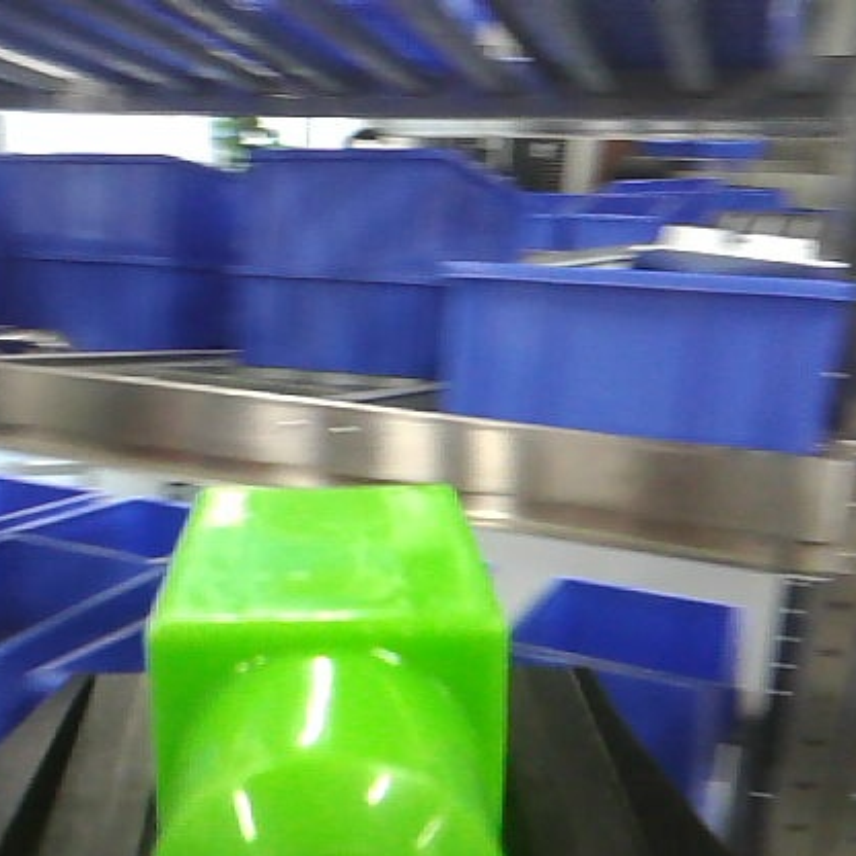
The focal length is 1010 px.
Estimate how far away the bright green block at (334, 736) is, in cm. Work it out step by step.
Real size ≈ 3.1 cm
Opposite edges: (153, 736), (507, 736)
Size in pixels = 507 - 153 = 354 px
Distance from the camera = focal length × real size / size in pixels = 1010 × 3.1 / 354 = 8.8 cm
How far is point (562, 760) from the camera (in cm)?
9.9
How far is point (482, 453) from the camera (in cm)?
96.7
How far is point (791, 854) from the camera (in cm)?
87.4
